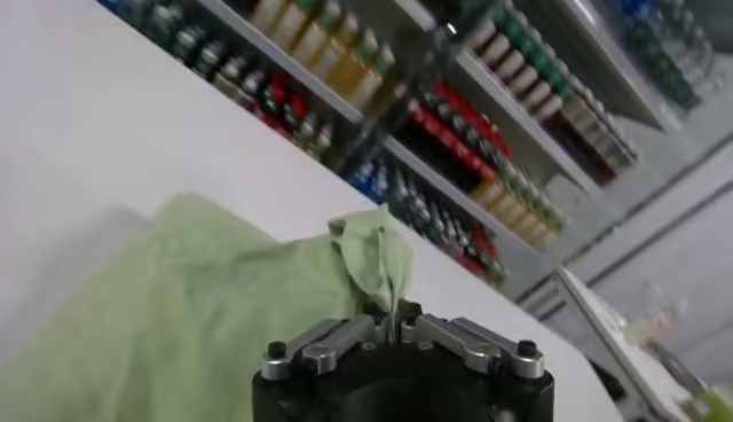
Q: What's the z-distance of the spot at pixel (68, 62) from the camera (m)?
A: 0.34m
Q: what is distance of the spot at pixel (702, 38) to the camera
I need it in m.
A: 1.29m
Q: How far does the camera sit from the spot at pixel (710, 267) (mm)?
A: 2649mm
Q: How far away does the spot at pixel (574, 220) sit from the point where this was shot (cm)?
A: 158cm
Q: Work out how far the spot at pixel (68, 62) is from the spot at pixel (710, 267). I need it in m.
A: 3.59m
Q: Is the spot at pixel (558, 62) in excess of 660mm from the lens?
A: yes
